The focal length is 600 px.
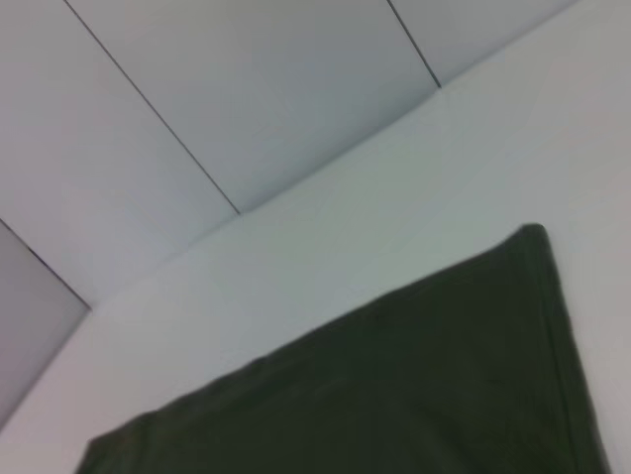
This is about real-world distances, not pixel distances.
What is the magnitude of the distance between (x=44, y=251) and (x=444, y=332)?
0.940 metres

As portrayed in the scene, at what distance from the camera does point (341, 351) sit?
489mm

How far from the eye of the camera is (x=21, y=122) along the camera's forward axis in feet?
3.276

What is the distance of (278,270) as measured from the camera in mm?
730

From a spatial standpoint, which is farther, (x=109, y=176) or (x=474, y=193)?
(x=109, y=176)

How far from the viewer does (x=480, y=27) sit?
0.845 metres

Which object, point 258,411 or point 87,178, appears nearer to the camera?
point 258,411

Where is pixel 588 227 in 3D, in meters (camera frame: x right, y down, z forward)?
(0.188, -0.006, 0.415)

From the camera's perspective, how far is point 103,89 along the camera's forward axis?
0.949m

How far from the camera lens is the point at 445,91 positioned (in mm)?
881

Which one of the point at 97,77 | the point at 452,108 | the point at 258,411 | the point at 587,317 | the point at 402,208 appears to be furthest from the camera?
the point at 97,77

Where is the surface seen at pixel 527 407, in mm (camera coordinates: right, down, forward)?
(113, 91, 321)

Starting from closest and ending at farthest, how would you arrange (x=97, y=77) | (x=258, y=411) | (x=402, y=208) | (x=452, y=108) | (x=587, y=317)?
(x=587, y=317)
(x=258, y=411)
(x=402, y=208)
(x=452, y=108)
(x=97, y=77)

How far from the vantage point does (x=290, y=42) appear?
2.876ft

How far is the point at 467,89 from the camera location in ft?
2.701

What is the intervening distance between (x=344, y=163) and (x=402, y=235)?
1.155 feet

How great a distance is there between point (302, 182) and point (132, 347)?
1.187ft

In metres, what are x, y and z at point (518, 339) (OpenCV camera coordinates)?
(0.124, 0.063, 0.367)

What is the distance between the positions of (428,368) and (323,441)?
88 mm

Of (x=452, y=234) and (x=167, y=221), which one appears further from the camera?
(x=167, y=221)

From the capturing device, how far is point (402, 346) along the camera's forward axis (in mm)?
440

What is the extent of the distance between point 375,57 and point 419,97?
90 millimetres

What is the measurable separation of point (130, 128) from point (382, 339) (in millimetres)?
677
